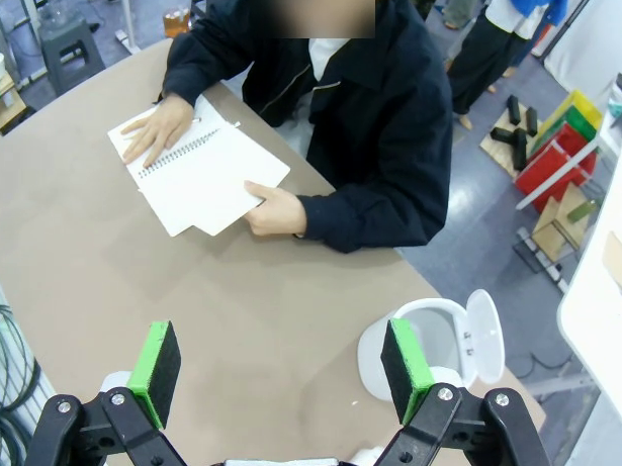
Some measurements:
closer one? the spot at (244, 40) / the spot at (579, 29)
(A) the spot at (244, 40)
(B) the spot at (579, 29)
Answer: A
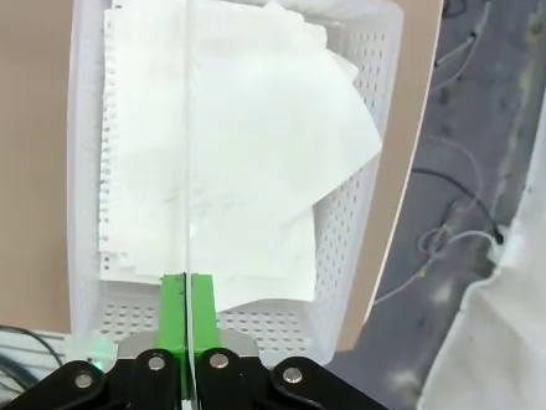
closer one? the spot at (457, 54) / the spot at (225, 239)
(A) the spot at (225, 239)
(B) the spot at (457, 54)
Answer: A
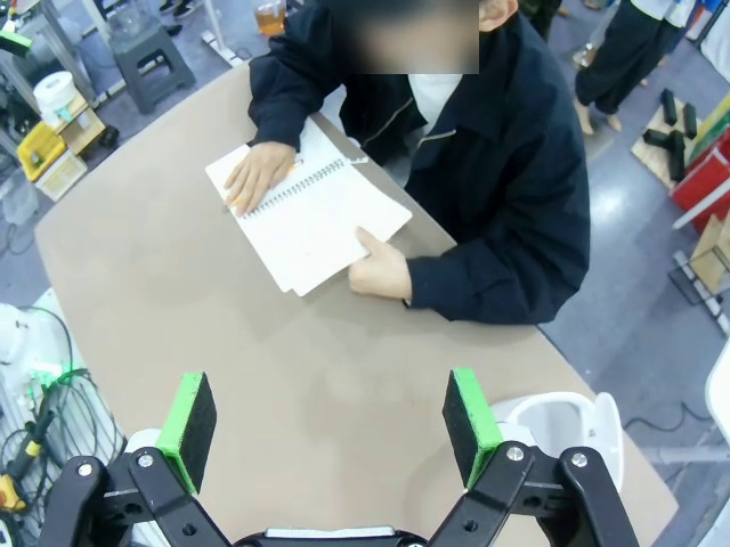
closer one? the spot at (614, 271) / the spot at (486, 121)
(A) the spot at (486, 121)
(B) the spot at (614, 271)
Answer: A
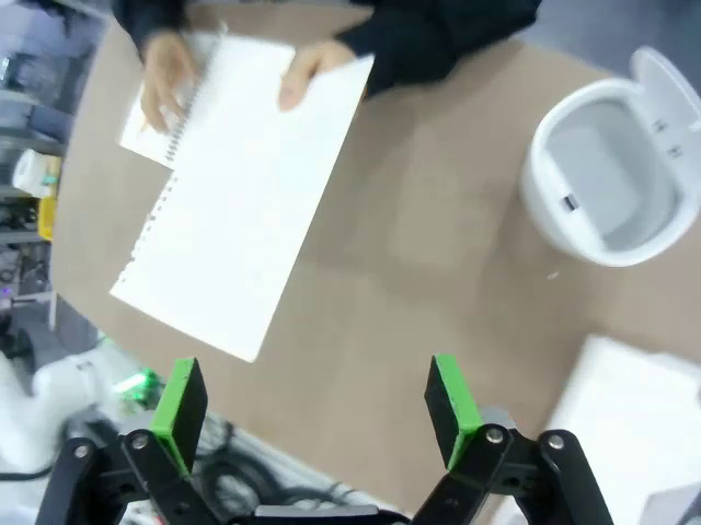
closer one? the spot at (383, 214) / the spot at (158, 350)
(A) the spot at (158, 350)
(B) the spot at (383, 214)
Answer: B
